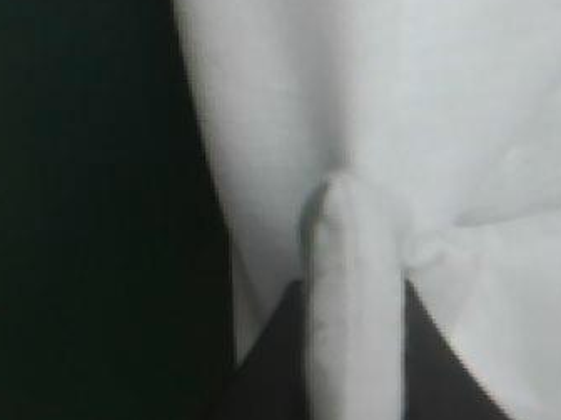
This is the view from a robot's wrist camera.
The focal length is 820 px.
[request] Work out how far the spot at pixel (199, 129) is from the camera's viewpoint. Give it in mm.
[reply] 158 mm
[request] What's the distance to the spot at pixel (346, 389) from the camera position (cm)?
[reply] 9.0 cm
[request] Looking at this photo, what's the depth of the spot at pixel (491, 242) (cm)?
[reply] 16.9 cm
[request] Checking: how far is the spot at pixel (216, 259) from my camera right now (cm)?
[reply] 16.8 cm
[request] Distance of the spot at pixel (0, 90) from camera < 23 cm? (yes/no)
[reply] Yes
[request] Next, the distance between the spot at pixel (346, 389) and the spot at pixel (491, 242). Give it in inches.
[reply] 3.4 in
